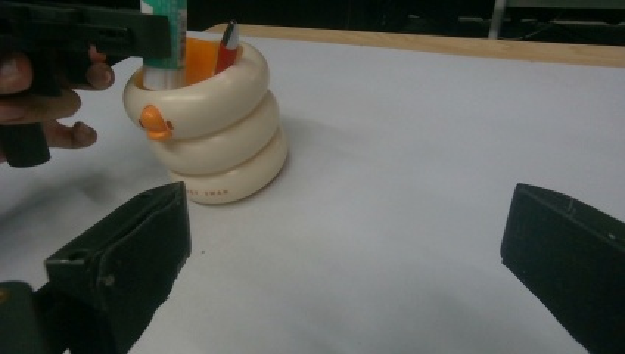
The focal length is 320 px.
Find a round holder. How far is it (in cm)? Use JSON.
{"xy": [210, 121], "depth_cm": 20.0}
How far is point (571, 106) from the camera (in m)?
0.27
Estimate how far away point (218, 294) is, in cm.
20.0
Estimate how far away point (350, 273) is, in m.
0.20
